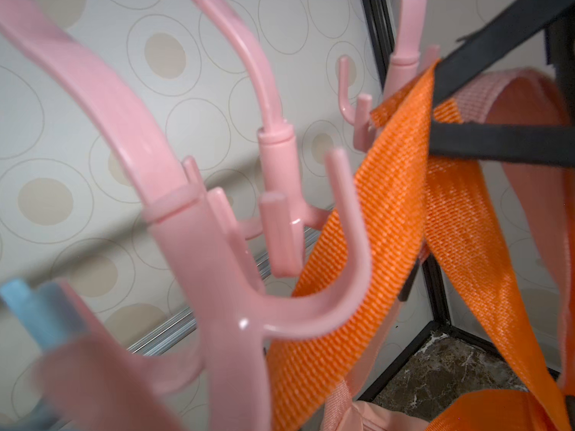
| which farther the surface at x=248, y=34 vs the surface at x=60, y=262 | The surface at x=60, y=262 |
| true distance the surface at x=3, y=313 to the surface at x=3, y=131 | 21.4 cm |
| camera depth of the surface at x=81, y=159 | 31.7 cm |
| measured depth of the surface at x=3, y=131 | 27.3 cm |
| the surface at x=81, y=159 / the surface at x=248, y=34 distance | 35.4 cm |
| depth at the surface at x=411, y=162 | 7.9 cm |
